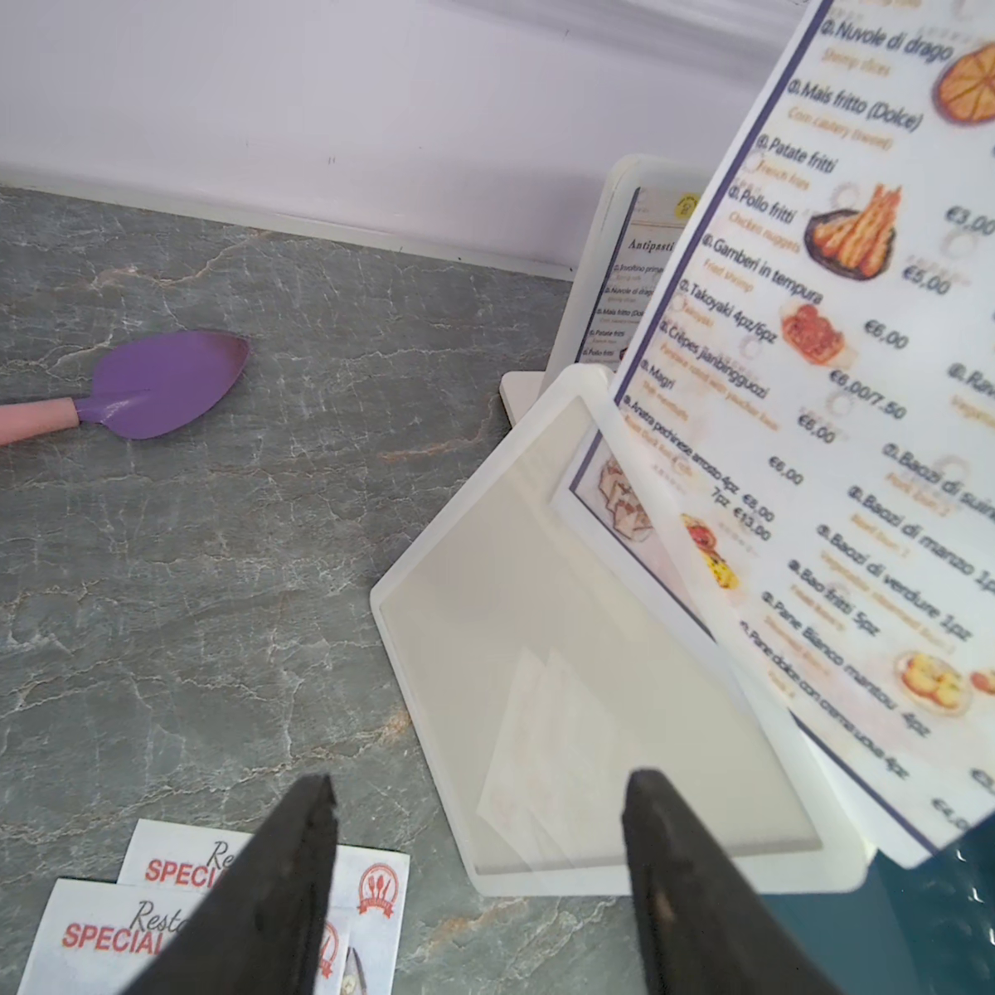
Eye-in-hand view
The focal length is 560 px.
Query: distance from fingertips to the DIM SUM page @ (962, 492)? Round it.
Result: roughly 13 cm
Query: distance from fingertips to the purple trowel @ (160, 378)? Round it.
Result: roughly 37 cm
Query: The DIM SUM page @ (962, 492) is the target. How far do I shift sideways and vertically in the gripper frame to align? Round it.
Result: 12 cm to the right, 3 cm up
